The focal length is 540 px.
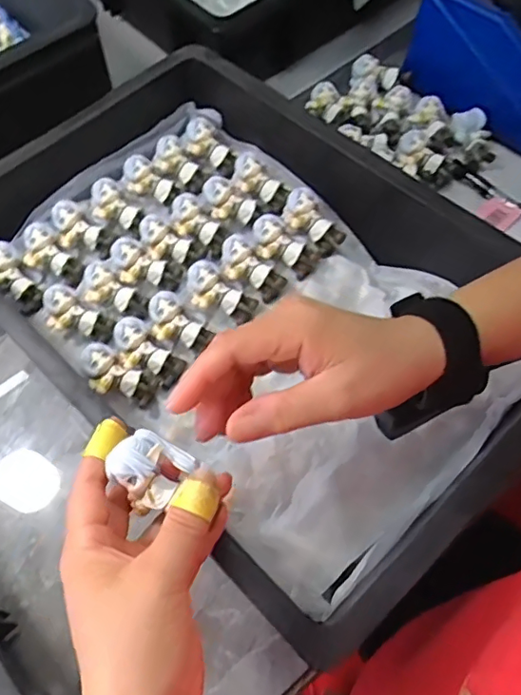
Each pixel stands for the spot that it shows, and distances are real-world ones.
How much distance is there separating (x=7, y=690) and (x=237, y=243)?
0.352m

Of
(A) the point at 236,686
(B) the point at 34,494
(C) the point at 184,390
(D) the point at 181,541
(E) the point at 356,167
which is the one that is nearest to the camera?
(D) the point at 181,541

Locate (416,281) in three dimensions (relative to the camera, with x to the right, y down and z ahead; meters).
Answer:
(0.126, -0.050, 0.458)

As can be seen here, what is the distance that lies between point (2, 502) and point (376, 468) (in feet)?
0.940

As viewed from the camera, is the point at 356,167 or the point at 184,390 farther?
the point at 356,167

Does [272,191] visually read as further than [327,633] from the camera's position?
Yes

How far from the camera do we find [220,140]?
0.550m

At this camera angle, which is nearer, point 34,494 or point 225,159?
point 34,494

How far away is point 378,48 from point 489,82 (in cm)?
15.5

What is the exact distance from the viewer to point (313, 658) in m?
0.271

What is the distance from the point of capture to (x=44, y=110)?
0.537 metres

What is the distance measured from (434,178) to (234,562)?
1.328ft

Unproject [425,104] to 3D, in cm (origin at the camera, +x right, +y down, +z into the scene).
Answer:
(15.3, -22.4, 54.9)

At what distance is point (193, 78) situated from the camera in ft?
1.746

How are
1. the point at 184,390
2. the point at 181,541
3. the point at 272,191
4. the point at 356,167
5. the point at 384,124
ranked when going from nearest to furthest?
the point at 181,541
the point at 184,390
the point at 356,167
the point at 272,191
the point at 384,124

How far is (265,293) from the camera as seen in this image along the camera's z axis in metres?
0.463

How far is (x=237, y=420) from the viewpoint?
26.2 centimetres

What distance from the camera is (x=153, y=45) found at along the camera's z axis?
2.204ft

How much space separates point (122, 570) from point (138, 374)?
20.5cm

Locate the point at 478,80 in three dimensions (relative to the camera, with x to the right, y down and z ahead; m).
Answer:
(0.192, -0.234, 0.527)

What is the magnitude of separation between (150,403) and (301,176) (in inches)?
9.84

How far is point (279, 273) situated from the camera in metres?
0.475

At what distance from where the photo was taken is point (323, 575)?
1.122 feet
